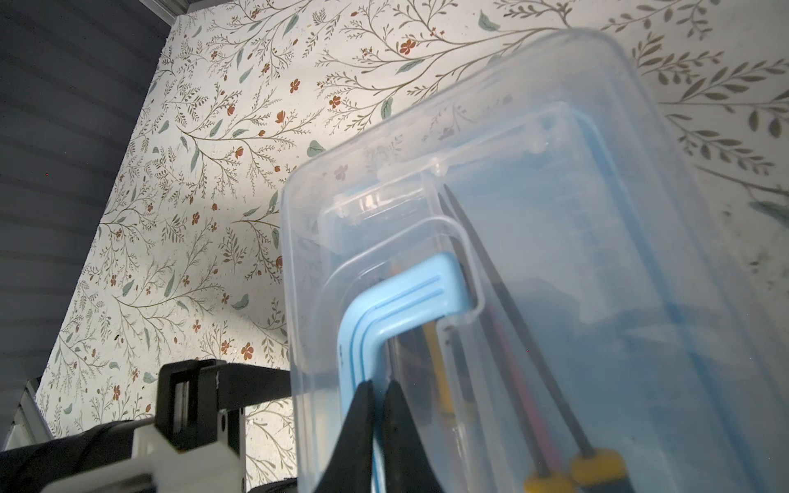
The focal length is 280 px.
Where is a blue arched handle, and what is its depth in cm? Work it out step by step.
Pixel: (409, 290)
Edge pixels: (338, 367), (457, 264)
Apparent size = sqrt((457 - 338)^2 + (367 - 264)^2) = 157 px
Physical size: about 5.7 cm
Distance = focal length * physical size / apparent size = 280 * 5.7 / 157 = 10.2 cm
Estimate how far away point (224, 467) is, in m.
0.081
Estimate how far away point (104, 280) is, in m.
0.457
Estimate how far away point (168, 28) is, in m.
0.577
